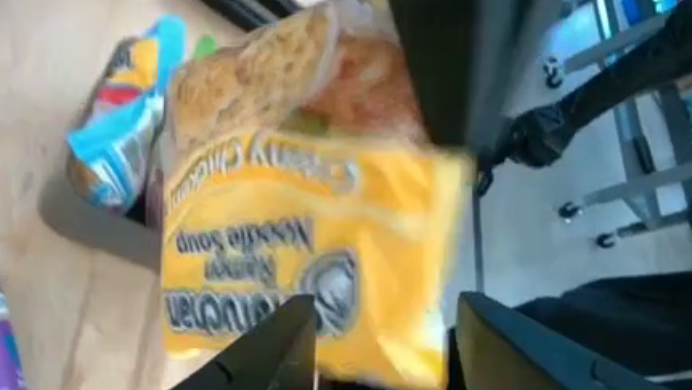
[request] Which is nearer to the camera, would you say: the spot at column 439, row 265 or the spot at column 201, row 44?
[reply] The spot at column 439, row 265
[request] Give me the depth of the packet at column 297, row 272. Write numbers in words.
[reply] Five inches
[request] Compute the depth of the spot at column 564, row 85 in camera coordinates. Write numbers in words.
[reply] One hundred sixty-one inches
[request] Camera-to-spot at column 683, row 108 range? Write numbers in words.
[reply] One hundred forty-three inches
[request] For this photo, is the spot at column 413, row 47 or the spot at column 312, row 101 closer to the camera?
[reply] The spot at column 413, row 47
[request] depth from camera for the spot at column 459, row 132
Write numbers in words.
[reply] Five inches
